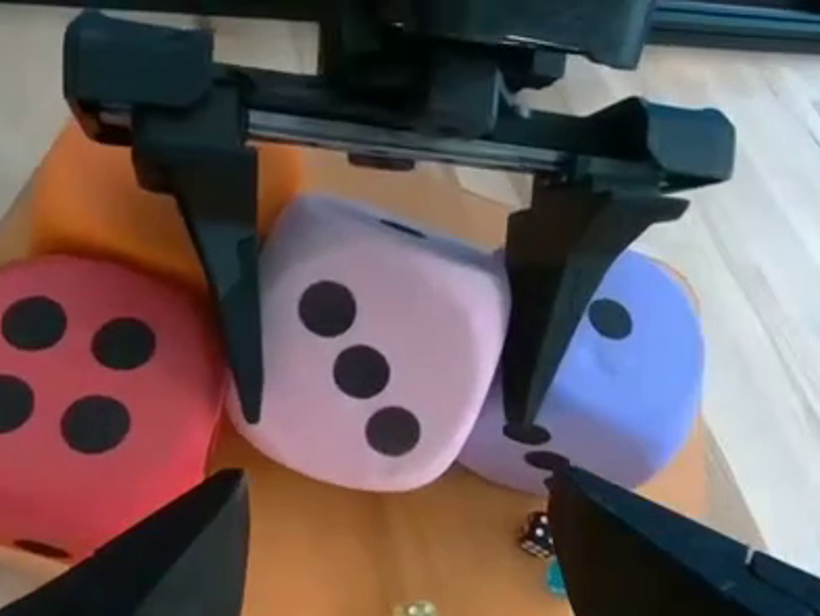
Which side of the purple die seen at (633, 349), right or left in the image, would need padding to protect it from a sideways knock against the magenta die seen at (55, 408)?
left
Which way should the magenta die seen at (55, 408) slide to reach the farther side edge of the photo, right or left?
right
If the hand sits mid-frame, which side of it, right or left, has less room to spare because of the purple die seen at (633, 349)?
right
